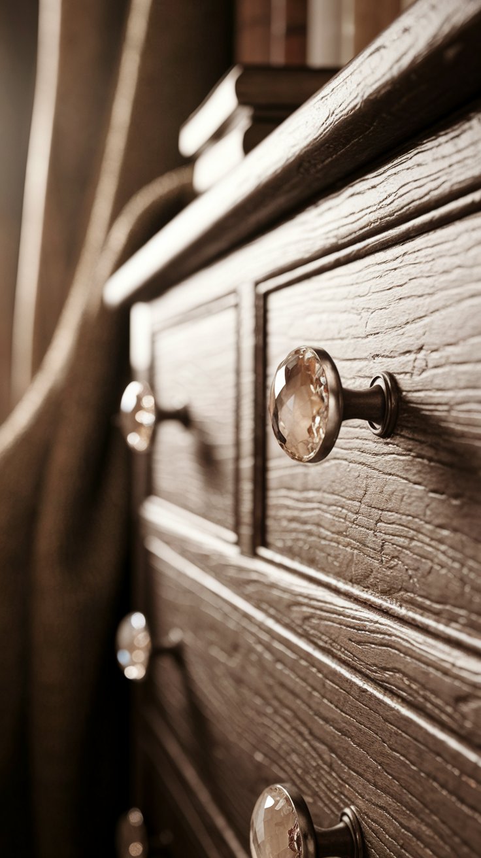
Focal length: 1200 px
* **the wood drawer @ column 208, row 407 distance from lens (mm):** 585
